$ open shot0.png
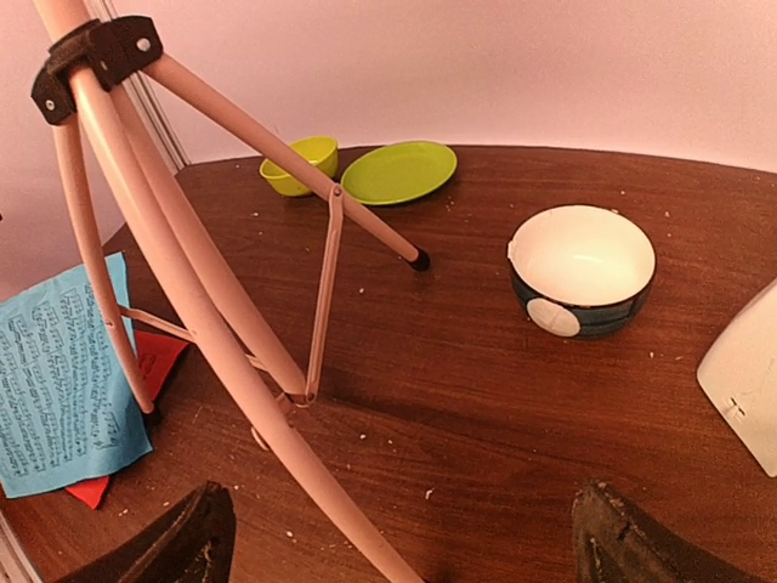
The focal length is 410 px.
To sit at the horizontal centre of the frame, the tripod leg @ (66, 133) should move right.
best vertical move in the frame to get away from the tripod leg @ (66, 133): down
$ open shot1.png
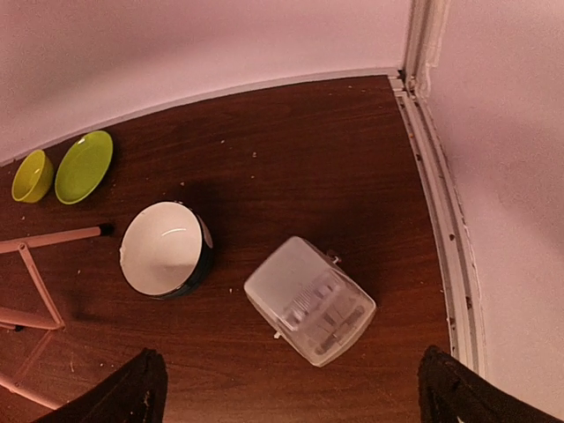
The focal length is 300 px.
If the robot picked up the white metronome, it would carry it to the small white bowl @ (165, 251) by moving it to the left in the frame.
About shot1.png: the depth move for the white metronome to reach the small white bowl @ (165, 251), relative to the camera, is farther
